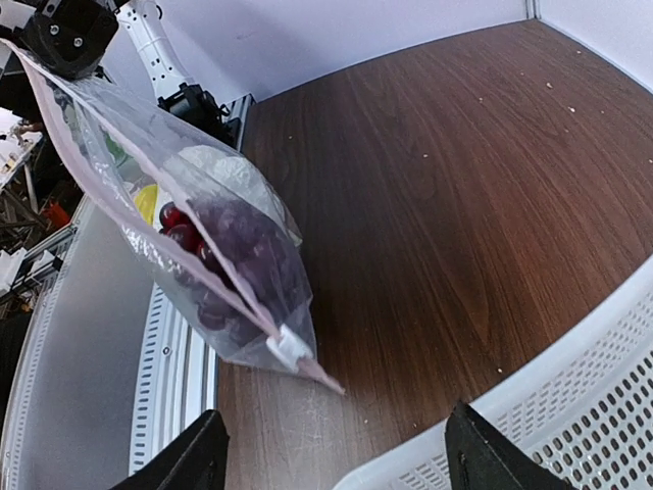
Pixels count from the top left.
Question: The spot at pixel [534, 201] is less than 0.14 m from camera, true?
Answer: No.

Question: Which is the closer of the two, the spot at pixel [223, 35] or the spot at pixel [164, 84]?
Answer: spot at pixel [164, 84]

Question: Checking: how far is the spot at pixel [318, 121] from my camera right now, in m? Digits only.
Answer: 0.568

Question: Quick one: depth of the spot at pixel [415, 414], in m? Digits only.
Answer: 0.254

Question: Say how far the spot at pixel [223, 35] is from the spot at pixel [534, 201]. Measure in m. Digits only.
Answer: 0.688

